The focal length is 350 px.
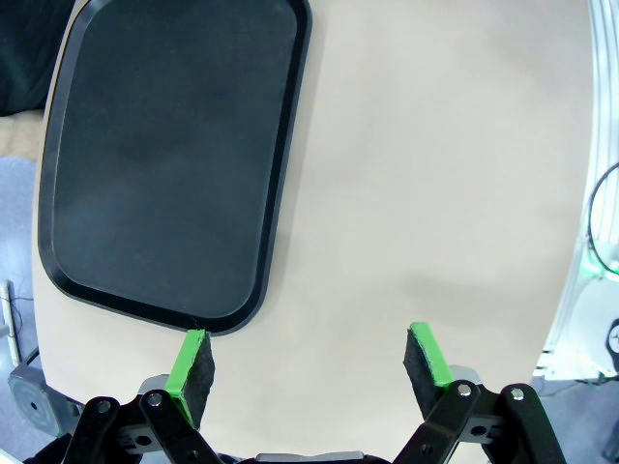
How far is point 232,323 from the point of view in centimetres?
31.0

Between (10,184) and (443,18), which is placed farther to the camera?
(10,184)

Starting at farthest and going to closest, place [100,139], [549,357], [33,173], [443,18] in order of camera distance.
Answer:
1. [33,173]
2. [549,357]
3. [100,139]
4. [443,18]

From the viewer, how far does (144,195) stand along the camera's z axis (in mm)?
306

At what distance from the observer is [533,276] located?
11.93 inches

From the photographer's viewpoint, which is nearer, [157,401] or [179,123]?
[157,401]

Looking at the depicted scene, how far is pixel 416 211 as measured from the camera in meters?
0.30

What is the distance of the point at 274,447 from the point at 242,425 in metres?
0.04

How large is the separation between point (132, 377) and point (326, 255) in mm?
259

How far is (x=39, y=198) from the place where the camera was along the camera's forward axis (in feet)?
1.00

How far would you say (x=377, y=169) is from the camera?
0.29m

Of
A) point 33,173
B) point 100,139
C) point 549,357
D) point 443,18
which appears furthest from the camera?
point 33,173

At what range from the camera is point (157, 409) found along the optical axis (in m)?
0.09

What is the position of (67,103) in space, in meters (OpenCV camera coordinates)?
(-0.261, -0.145, 0.295)

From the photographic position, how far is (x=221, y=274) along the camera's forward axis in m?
0.31

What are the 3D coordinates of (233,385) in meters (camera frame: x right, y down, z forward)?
(-0.077, 0.151, 0.335)

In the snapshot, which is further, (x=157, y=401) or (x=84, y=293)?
(x=84, y=293)

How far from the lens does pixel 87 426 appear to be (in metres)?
0.07

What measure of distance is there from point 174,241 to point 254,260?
7.9cm

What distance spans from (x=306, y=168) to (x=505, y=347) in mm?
273

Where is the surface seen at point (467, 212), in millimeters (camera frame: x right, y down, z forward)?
(145, -24, 297)

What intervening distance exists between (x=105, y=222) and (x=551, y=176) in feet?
1.47

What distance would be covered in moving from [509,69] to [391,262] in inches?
8.81
